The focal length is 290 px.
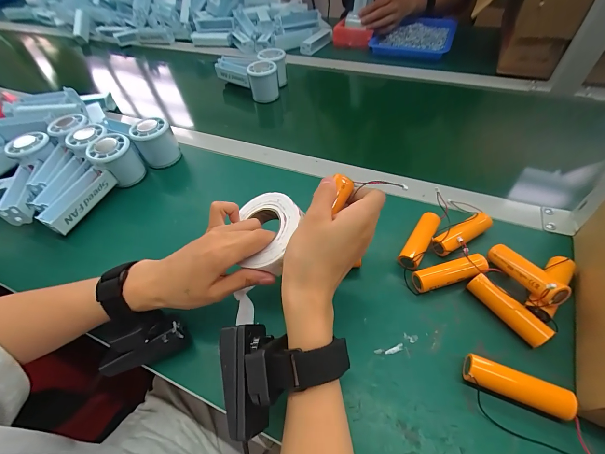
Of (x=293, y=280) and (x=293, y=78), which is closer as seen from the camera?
(x=293, y=280)

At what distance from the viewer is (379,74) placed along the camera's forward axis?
604 mm

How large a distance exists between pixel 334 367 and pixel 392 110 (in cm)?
86.0

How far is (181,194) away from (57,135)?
21.4cm

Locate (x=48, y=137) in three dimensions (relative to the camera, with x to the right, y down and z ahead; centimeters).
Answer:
(-38.4, -13.6, 43.8)

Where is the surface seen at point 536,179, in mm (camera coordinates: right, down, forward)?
(576, -116, 712)

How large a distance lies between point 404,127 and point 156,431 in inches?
39.01

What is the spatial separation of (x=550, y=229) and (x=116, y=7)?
3.979 feet

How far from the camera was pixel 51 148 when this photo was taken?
442 mm

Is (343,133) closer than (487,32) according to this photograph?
No

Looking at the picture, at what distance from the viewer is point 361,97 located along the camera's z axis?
80.9 cm

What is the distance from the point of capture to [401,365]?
0.257 m

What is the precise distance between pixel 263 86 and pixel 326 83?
9.86 inches

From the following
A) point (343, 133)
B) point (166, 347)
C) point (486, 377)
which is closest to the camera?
point (486, 377)

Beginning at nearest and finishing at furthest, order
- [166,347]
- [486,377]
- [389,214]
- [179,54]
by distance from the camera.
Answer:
1. [486,377]
2. [166,347]
3. [389,214]
4. [179,54]

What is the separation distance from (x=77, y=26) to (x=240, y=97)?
25.50 inches

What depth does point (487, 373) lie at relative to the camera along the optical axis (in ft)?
0.762

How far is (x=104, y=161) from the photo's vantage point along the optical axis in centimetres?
39.4

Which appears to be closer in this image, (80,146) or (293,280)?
(293,280)

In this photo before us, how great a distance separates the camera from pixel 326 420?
18.2 centimetres

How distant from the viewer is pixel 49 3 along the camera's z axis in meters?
0.952

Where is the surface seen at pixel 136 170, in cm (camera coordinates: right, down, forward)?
(-25.3, -8.6, 43.9)

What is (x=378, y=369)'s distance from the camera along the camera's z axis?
25.5 cm
